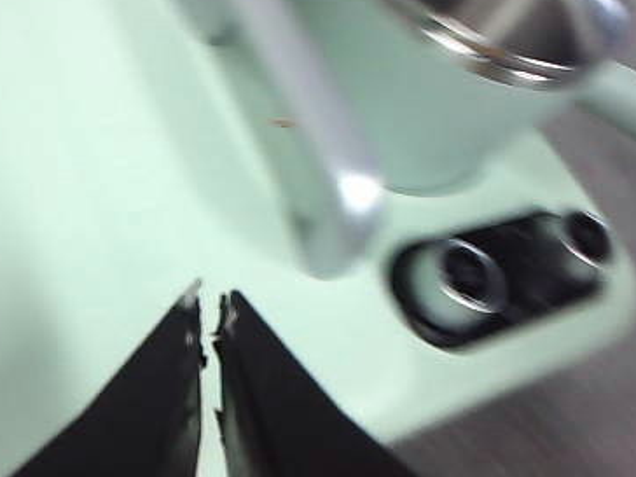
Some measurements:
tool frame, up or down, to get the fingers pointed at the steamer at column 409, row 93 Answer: down
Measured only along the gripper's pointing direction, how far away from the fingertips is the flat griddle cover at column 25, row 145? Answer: 14.0 cm
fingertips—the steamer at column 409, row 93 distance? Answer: 21.7 cm
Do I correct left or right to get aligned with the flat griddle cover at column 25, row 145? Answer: left
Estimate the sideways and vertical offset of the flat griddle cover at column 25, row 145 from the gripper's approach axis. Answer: 6.3 cm to the left / 2.7 cm down
